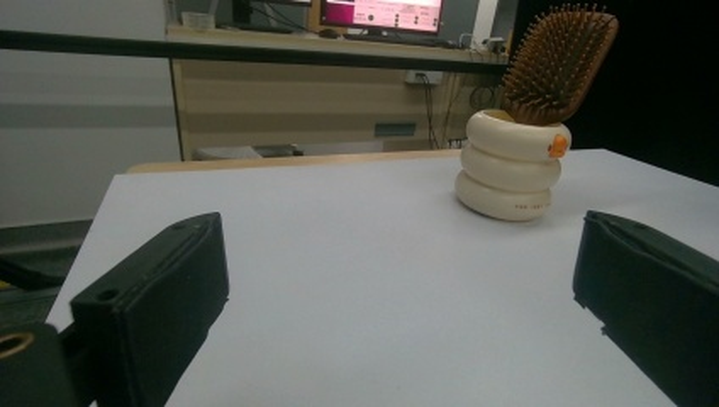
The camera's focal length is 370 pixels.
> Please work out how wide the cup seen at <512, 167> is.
~0.096 metres
